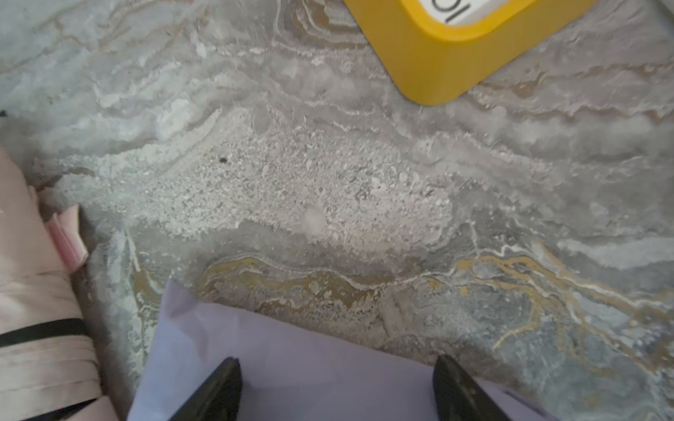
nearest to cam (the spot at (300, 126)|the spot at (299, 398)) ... The spot at (299, 398)
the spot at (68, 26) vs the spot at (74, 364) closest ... The spot at (74, 364)
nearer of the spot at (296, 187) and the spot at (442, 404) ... The spot at (442, 404)
